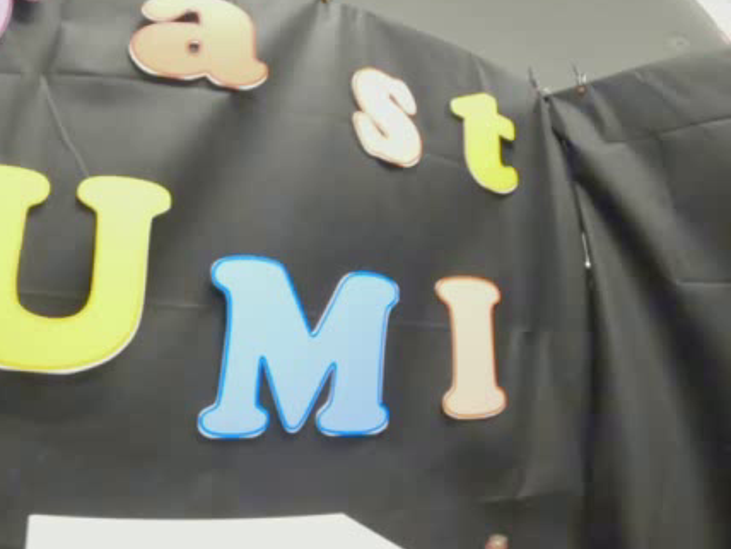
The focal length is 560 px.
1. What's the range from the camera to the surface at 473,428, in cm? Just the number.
106.6
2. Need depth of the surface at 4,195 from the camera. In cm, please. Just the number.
63.3
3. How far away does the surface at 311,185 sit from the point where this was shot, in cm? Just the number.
95.0
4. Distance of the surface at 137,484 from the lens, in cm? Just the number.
67.7
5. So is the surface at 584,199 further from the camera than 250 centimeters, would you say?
no
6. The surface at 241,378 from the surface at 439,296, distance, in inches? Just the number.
18.0
